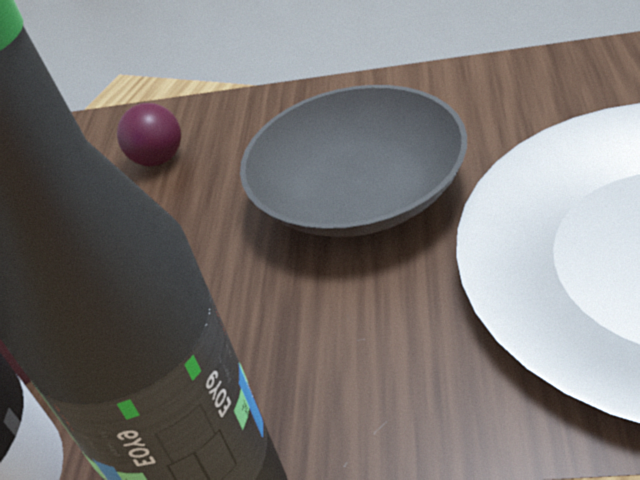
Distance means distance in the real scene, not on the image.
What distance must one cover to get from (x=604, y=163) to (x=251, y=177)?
18.9 cm

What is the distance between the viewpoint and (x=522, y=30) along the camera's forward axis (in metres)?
2.03

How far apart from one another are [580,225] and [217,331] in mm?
220

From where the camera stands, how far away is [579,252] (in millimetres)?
380

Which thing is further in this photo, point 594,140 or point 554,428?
point 594,140

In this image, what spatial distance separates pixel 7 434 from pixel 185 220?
17.9 cm

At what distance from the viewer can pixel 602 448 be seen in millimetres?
309

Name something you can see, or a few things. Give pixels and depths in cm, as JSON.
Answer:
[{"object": "ball", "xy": [149, 134], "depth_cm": 47.9}]

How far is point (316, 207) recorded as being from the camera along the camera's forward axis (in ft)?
1.45

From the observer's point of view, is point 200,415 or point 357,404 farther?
point 357,404

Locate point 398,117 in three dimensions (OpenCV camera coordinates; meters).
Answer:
(0.046, -0.072, 0.467)

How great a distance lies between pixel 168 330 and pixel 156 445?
43 mm

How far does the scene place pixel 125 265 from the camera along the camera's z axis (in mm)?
208

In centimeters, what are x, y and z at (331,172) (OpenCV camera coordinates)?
(0.7, -3.9, 46.1)

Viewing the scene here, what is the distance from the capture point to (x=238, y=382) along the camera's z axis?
0.27 meters

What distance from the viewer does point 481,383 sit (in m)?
0.34

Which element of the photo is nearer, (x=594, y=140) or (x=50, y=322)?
(x=50, y=322)

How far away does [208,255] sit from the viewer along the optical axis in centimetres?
43.6
